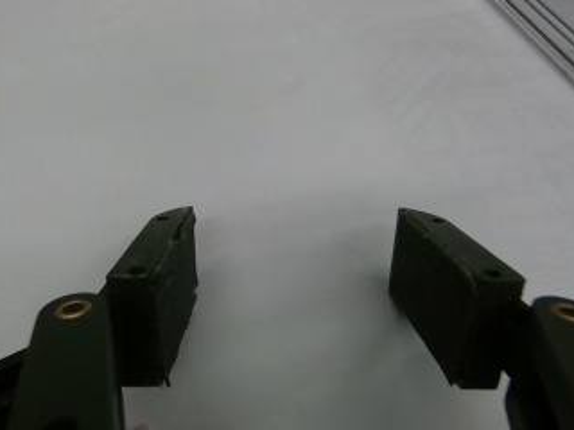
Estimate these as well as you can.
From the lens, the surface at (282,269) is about 11.2 centimeters away.
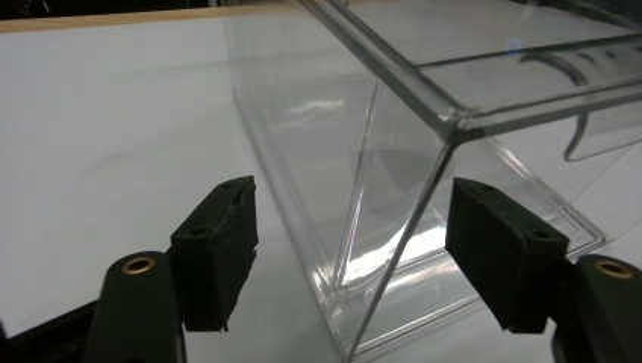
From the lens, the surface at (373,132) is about 6.4 centimeters away.
